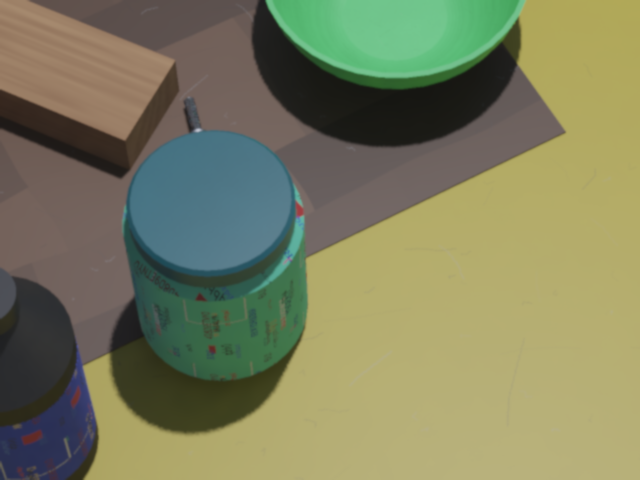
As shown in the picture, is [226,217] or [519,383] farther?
[519,383]

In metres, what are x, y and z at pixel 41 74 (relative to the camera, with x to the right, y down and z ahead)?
(-0.145, -0.086, 1.138)

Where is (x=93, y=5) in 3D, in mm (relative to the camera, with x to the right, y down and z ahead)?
(-124, -128, 1194)

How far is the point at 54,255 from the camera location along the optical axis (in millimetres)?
1117

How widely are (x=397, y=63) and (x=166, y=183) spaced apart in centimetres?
20.4

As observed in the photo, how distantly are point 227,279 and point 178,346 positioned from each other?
0.07m

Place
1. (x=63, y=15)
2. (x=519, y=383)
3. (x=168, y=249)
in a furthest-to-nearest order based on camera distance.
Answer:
1. (x=63, y=15)
2. (x=519, y=383)
3. (x=168, y=249)

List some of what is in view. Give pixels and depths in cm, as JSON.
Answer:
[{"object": "jar", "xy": [217, 254], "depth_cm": 99.1}]

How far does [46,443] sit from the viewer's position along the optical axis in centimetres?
99.9

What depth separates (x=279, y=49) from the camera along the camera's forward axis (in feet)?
3.86

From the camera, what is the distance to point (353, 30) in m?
1.18

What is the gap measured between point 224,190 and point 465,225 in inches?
6.55

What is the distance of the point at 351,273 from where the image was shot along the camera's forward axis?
1.11 meters

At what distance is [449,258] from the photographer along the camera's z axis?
3.654 ft

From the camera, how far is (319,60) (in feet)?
3.66

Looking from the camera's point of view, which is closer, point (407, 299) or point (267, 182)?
point (267, 182)

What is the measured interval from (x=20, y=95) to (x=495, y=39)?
247 millimetres

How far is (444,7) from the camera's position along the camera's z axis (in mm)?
1184
